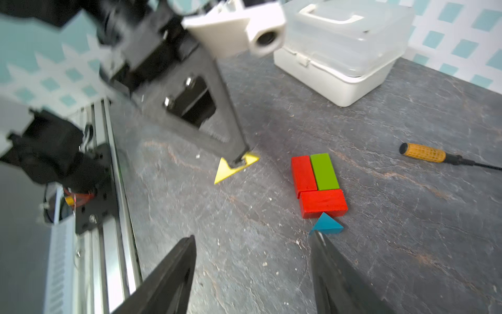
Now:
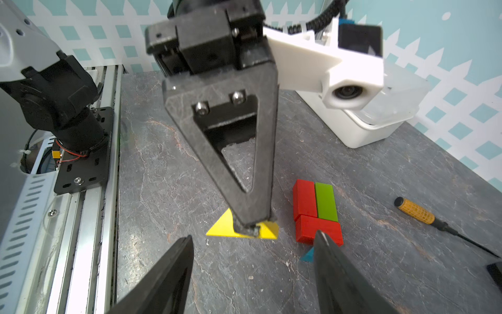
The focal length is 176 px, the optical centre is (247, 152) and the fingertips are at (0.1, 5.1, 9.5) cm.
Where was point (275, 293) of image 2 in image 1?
[290, 273]
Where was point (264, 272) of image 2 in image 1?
[277, 255]
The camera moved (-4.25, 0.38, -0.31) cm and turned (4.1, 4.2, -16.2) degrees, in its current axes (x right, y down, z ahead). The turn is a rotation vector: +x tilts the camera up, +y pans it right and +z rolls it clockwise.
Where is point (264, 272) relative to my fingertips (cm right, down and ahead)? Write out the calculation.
Match in image 1: (277, 255)
Lens distortion: small
Corrected for the turn = (277, 255) rotated by (-4.1, -4.2, 16.2) degrees = (232, 275)
Parallax in x = 232 - 264 = -32 px
Pixels from centre = 232 - 247 = -15 px
Depth = (focal length × move right - pixels from centre × move ahead) / parallax = (176 × (-4.25) - (-15) × (-0.31)) / (-32) = (-748 - 4.65) / (-32) = -752.65 / (-32) = 23.5 cm
Right of the camera ≈ 2.4 cm
Down from the camera ≈ 15.0 cm
From the fingertips = (right, down, depth) - fingertips = (2.4, 15.0, 23.5) - (0.1, 5.1, 9.5) = (2.3, 9.9, 14.0) cm
Would the fingertips close on that exact spot? no
